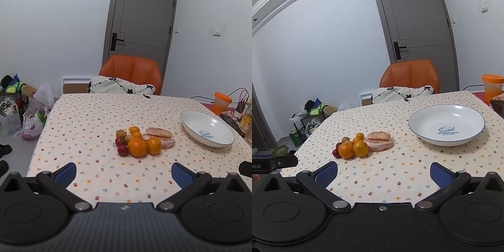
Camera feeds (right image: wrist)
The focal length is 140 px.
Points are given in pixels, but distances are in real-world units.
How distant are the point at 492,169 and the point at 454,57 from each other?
1.859 metres

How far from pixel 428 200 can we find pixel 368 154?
0.306m

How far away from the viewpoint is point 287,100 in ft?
6.888

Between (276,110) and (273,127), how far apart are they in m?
0.399

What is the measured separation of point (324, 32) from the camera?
1.592 metres

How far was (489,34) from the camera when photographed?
734 millimetres

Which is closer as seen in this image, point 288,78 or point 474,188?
point 474,188

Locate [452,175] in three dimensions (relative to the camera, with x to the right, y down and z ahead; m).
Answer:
(0.052, 0.035, 0.087)

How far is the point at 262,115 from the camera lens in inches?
81.83

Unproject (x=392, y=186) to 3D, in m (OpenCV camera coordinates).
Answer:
(0.025, 0.112, 0.251)

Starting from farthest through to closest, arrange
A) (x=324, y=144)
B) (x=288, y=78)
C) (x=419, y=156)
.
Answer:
(x=288, y=78)
(x=324, y=144)
(x=419, y=156)

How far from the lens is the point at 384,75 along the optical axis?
113.5 centimetres

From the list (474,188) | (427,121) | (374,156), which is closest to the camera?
(474,188)

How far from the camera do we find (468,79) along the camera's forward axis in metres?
1.422

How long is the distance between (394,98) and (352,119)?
51.4cm

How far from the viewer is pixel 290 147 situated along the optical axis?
7.270 feet

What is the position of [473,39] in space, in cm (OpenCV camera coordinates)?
(93.8, -87.4, 101.9)

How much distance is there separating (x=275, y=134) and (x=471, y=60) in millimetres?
3411

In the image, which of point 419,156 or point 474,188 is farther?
point 419,156

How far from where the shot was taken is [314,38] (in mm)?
1629

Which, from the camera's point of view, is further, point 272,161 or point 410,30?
point 410,30

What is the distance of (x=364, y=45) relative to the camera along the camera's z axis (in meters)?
1.657

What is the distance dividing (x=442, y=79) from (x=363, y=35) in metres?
1.178
